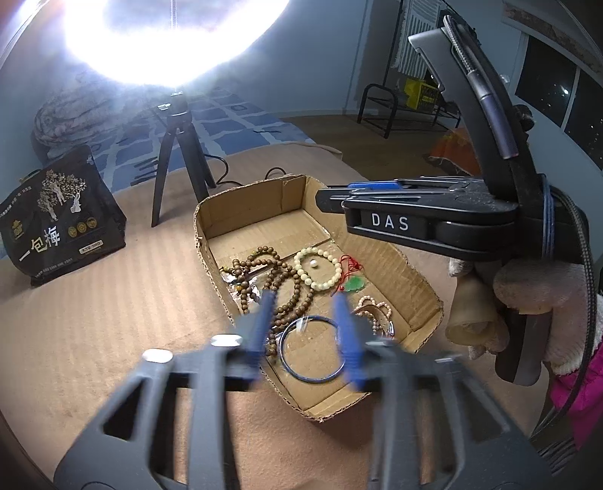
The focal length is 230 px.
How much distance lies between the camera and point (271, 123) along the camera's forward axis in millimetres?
671

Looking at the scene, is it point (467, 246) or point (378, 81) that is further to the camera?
point (378, 81)

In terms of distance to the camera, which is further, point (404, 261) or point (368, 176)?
point (368, 176)

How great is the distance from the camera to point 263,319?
0.309ft

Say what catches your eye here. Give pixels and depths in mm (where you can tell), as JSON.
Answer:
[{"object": "blue bangle", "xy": [313, 350]}, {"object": "single pearl", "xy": [314, 265], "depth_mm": 290}]

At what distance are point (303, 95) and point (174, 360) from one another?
1.965 metres

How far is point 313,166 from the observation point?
479 millimetres

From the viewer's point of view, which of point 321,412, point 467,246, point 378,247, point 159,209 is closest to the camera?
point 467,246

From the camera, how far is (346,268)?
29.2 centimetres

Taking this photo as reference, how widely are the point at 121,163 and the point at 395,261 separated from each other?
2.181 feet

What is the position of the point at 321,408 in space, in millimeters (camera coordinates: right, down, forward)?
(17, 149, 162)

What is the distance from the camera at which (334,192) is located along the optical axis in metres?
0.169

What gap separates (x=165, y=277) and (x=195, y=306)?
61 millimetres

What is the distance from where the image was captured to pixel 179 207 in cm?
34.5

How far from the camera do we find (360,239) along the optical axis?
11.06 inches

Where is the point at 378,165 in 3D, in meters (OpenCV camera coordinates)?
(0.448, -0.424, 1.268)

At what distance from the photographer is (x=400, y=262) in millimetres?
240

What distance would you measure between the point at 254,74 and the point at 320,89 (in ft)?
1.992
